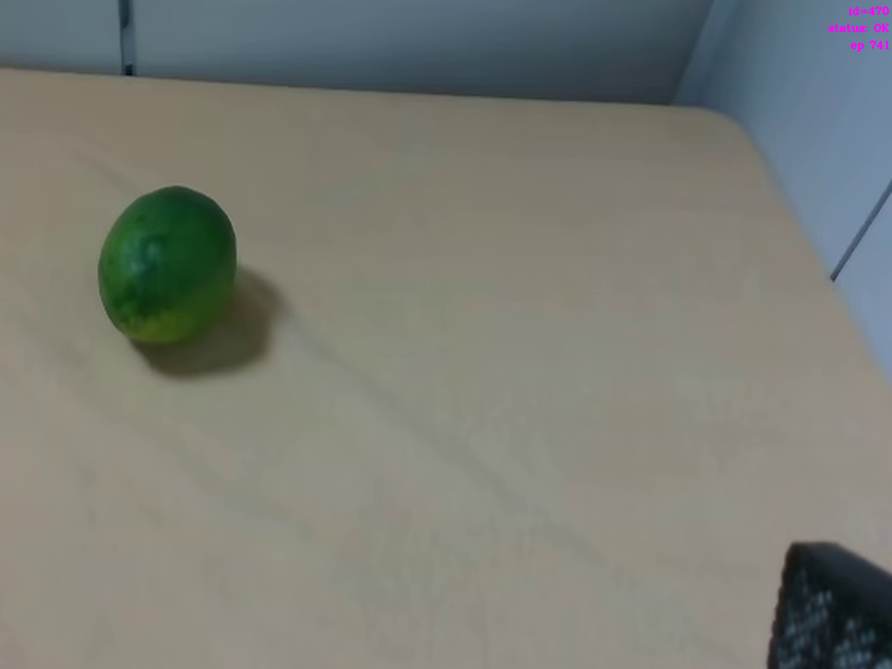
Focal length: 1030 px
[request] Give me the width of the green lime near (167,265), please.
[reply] 6.3cm
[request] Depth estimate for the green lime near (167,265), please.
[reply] 45.2cm
